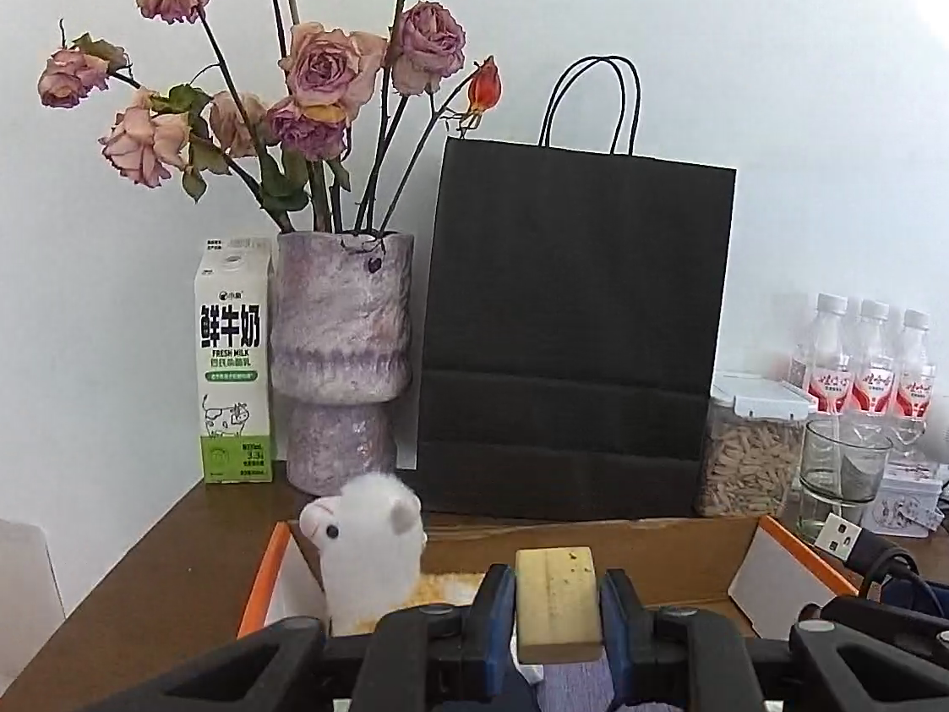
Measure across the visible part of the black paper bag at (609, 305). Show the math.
True size ≈ 24.6 cm
Edge pixels: (430, 286), (719, 318)
Apparent size = √((719 - 430)² + (318 - 286)²) = 291 px
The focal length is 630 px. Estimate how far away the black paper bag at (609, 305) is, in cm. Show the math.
Depth = focal length · true size / apparent size = 630 · 24.6 / 291 = 53.3 cm
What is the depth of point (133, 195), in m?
0.551
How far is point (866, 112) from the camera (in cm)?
58.8
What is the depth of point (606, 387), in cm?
54.6
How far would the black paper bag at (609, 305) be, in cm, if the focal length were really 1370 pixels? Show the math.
Depth = focal length · true size / apparent size = 1370 · 24.6 / 291 = 115.8 cm
